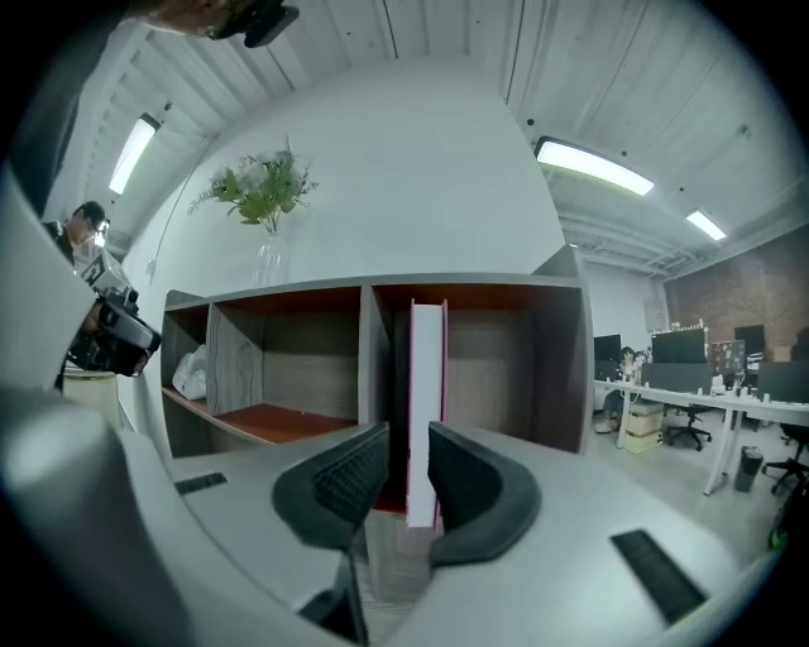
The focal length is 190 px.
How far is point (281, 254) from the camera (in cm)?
39.8
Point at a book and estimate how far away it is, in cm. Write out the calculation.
Position in the image: (424, 378)
Edges: (409, 413), (446, 414)
Apparent size = √((446 - 409)² + (414 - 413)²) = 37 px
Physical size ≈ 3.3 cm
Depth = focal length × physical size / apparent size = 190 × 3.3 / 37 = 16.9 cm
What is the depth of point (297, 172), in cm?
30.0
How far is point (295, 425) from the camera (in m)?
0.270
